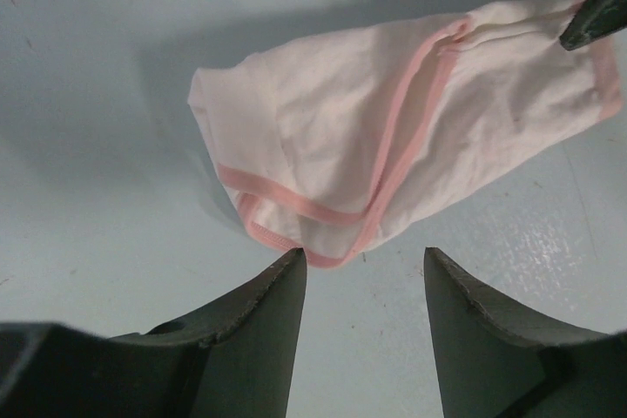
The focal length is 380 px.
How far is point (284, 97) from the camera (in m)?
0.163
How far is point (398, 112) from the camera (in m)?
0.180
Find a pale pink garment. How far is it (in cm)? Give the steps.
Pixel: (363, 122)
Opposite edges: (385, 24), (441, 209)
Size in the image = √((441 - 385)² + (209 - 24)²) = 193 px
Actual size ≈ 9.3 cm
Distance = focal length · actual size / size in the image = 380 · 9.3 / 193 = 18.3 cm
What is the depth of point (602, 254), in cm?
29.0
